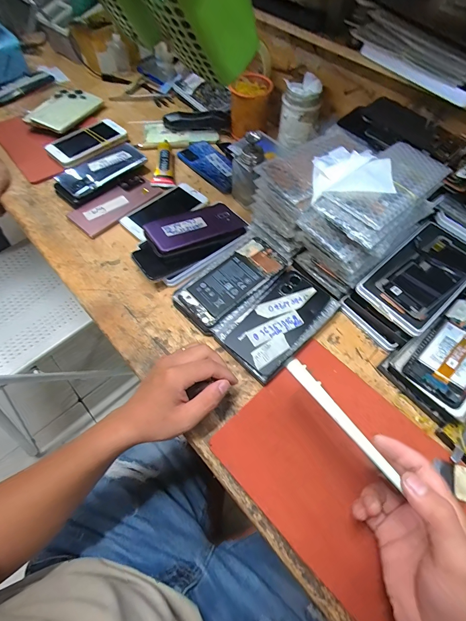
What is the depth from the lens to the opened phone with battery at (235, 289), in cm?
46.6
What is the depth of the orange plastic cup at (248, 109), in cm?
67.6
